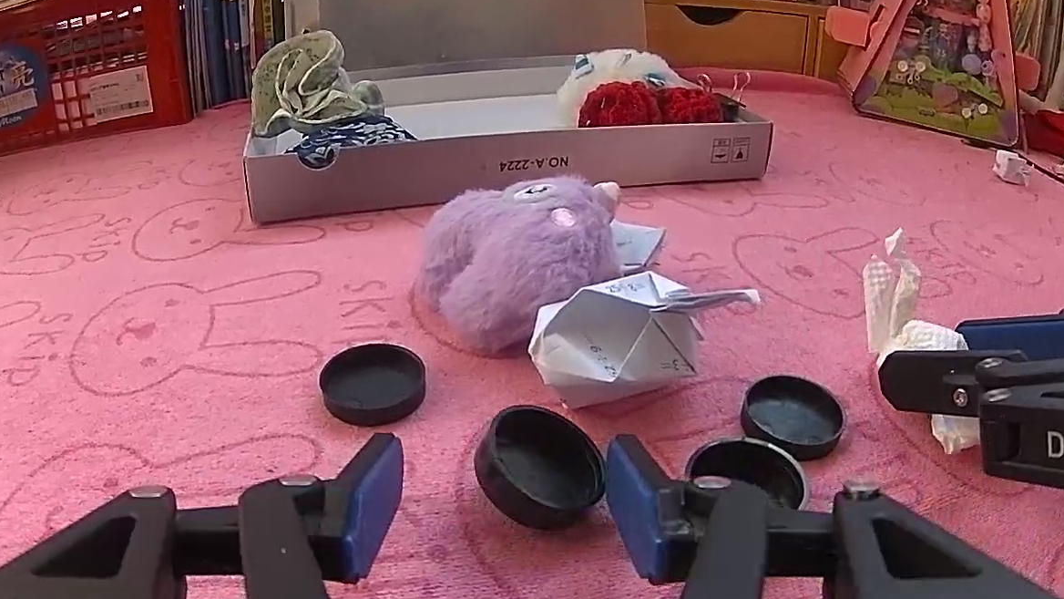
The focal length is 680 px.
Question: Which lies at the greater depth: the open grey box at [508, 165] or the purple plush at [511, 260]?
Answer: The open grey box

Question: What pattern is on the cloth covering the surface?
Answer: The pink cloth is printed with outlined rabbits and lettering.

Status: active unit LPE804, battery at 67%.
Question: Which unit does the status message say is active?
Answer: LPE804

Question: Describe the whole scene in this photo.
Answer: A gripper with blue-padded jaws reaches over a pink cloth, where several round black caps, a fluffy purple plush and a folded white paper shape are lying. Behind them is a long, shallow, open box with a green cloth item and a white and red fuzzy item in it. A red crate, some books and a wooden drawer are at the back.

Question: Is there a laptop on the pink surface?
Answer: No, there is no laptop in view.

